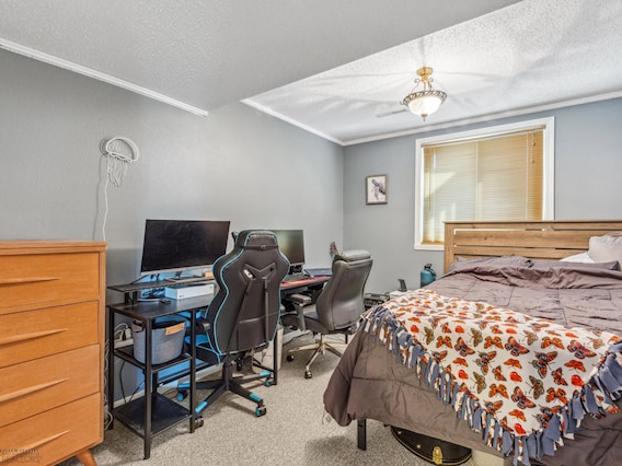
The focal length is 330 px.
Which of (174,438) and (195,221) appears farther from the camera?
(195,221)

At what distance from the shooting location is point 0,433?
1454mm

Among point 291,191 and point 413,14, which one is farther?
point 291,191

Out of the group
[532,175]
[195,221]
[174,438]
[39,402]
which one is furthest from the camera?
[532,175]

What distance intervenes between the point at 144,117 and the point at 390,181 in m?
3.10

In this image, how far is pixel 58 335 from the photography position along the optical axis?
5.35ft

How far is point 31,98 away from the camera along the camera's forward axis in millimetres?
2046

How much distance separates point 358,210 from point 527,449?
376cm

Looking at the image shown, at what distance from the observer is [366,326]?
1.73m

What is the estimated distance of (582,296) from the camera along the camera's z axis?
211 centimetres

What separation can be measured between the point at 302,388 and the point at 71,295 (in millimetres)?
1702

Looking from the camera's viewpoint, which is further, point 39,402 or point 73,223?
point 73,223

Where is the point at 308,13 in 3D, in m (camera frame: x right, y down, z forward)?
(-0.01, -1.10, 1.63)

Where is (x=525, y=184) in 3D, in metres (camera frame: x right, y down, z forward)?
(2.42, -0.55, 3.56)

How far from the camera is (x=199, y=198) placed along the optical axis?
294cm

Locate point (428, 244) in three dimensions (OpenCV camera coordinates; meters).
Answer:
(1.56, 0.15, 4.23)

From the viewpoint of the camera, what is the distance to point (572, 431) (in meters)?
1.16

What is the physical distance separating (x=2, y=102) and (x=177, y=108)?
3.60ft

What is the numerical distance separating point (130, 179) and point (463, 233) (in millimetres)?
3363

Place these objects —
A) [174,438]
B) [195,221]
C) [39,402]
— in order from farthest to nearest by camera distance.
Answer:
[195,221] > [174,438] > [39,402]

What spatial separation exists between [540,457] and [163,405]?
7.05ft

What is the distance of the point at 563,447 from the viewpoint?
3.90 feet

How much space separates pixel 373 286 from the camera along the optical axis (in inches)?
181
